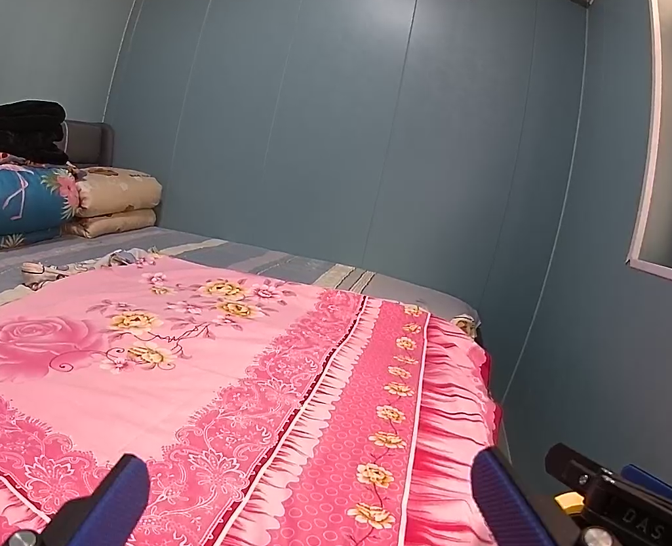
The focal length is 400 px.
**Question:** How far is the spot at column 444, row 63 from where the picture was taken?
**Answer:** 1.727 meters

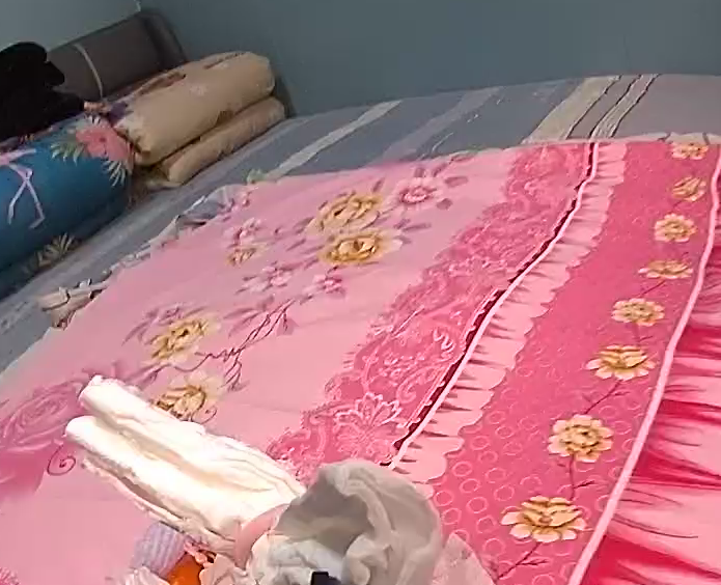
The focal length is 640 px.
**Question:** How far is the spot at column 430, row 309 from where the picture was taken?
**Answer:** 0.664 meters

